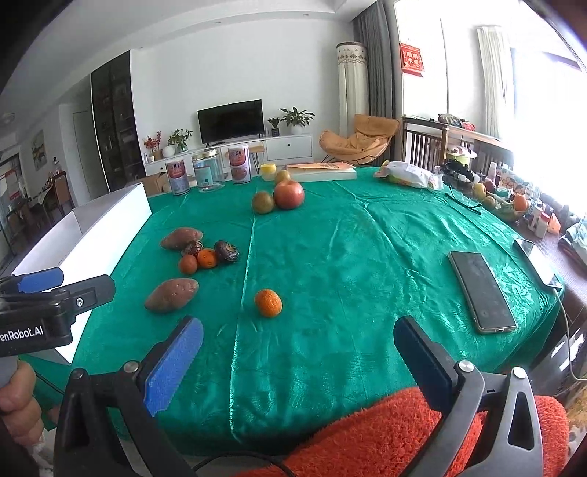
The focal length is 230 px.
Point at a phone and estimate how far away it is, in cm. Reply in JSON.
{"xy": [488, 305], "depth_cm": 21.3}
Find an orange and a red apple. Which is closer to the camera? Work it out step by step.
Orange: pixel (268, 300), depth ≈ 23.8 cm
Red apple: pixel (288, 194), depth ≈ 45.8 cm
Depths: 23.8 < 45.8
Closer to the camera: orange
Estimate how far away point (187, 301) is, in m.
0.255
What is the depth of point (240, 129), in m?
2.643
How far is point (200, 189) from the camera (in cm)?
64.4
